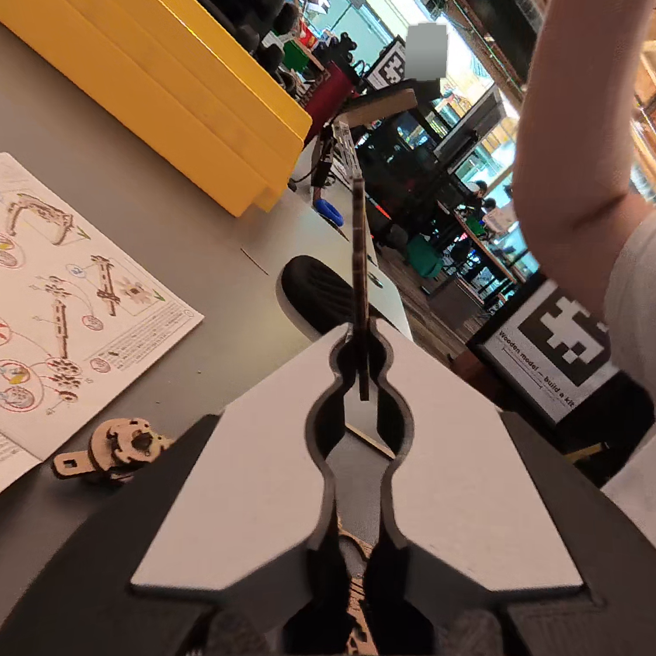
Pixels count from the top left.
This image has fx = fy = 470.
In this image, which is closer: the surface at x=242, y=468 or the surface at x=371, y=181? surface at x=242, y=468
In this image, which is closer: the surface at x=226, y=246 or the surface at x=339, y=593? surface at x=339, y=593
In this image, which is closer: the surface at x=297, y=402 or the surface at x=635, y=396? surface at x=297, y=402
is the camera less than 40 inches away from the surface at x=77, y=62 yes
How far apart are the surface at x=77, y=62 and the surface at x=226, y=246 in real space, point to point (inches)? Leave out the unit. 7.5
